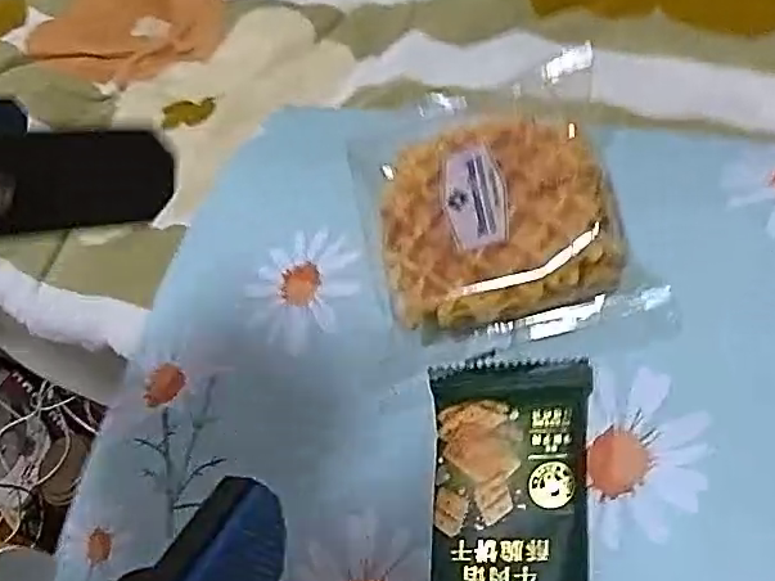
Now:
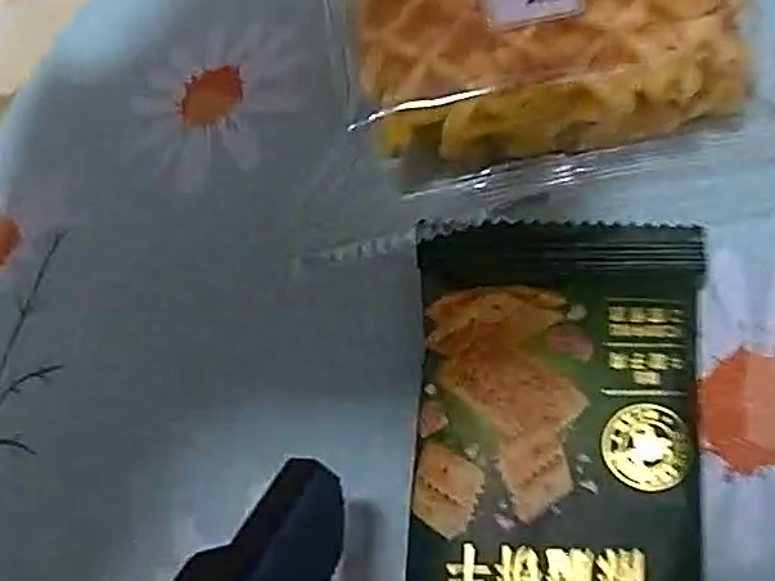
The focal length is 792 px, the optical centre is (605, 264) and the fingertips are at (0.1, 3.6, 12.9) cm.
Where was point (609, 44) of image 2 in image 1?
[524, 258]
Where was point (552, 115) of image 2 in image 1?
[496, 302]
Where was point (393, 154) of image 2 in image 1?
[413, 328]
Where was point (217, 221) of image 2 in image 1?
[316, 368]
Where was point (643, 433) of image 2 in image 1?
[549, 478]
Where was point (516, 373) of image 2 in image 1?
[483, 449]
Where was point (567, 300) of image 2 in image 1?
[509, 407]
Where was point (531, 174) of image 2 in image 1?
[488, 336]
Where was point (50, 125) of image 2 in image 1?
[196, 305]
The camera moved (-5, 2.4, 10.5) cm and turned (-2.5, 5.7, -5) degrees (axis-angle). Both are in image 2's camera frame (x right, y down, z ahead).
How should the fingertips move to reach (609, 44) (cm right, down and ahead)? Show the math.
Match in image 1: (524, 258)
Lens distortion: small
With the camera's turn undone = (524, 258) rotated by (2.5, -5.7, 5) degrees = (446, 212)
Disparity in y = 212 − 44 = 168 px
Pixels from centre = 212 − 264 = -52 px
Depth = (focal length × move down − pixels from centre × move ahead) ÷ disparity = (792 × 2.4 − (-52) × 10.5) ÷ 168 = (1900.8 − (-546)) ÷ 168 = 2446.8 ÷ 168 = 14.6 cm
Right of the camera = (x − centre x) × depth ÷ focal length = (609 − 605) × 14.6 ÷ 792 = 0.1 cm
Down from the camera = (y − centre y) × depth ÷ focal length = (44 − 264) × 14.6 ÷ 792 = -4.1 cm
Offset = (right, down, depth) − fingertips = (0.1, -4.1, 14.6) − (0.1, 3.6, 12.9) = (0.0, -7.7, 1.7) cm
Between the fingers? no
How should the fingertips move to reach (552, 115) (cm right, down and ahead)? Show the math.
Match in image 1: (496, 302)
Lens distortion: small
With the camera's turn undone = (496, 302) rotated by (2.5, -5.7, 5) degrees = (413, 255)
Disparity in y = 255 − 115 = 140 px
Pixels from centre = 255 − 264 = -9 px
Depth = (focal length × move down − pixels from centre × move ahead) ÷ disparity = (792 × 2.4 − (-9) × 10.5) ÷ 140 = (1900.8 − (-94.5)) ÷ 140 = 1995.3 ÷ 140 = 14.3 cm
Right of the camera = (x − centre x) × depth ÷ focal length = (552 − 605) × 14.3 ÷ 792 = -1.0 cm
Down from the camera = (y − centre y) × depth ÷ focal length = (115 − 264) × 14.3 ÷ 792 = -2.7 cm
Offset = (right, down, depth) − fingertips = (-1.0, -2.7, 14.3) − (0.1, 3.6, 12.9) = (-1.1, -6.3, 1.4) cm
Between the fingers? no
